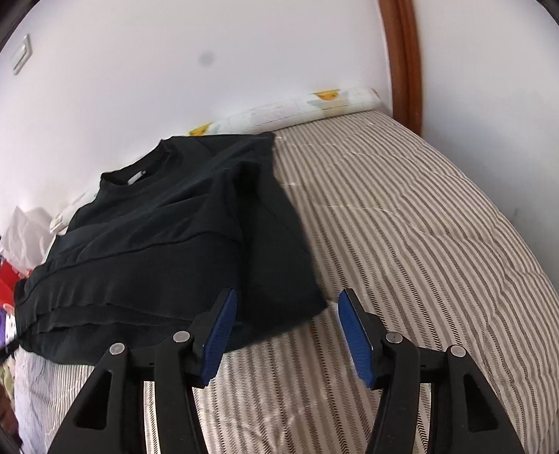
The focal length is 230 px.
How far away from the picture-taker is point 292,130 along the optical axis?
1.188 feet

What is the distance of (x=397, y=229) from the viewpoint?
178mm

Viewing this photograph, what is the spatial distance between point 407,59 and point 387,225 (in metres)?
0.434

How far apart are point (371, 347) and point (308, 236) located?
5.17 inches

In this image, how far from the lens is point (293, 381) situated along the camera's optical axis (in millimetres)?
114

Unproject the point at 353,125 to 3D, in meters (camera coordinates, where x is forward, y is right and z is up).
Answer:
(0.341, 0.121, 0.172)

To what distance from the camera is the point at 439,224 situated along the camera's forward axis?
17.1cm

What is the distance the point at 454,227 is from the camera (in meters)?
0.164

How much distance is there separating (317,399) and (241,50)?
0.490m

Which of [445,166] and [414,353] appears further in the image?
[445,166]

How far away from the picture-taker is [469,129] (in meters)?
0.283

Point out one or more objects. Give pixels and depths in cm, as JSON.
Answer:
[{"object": "bed cover", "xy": [431, 242], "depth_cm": 16.0}, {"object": "rolled white patterned cloth", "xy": [302, 108], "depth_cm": 37.4}]

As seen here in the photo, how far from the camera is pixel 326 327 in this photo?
135 millimetres

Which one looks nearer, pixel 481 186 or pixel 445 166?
pixel 445 166

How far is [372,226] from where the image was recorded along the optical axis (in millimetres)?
186

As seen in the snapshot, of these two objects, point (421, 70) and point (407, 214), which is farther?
point (421, 70)

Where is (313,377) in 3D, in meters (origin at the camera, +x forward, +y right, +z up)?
(0.114, 0.020, -0.090)

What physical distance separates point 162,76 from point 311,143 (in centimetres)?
31.5
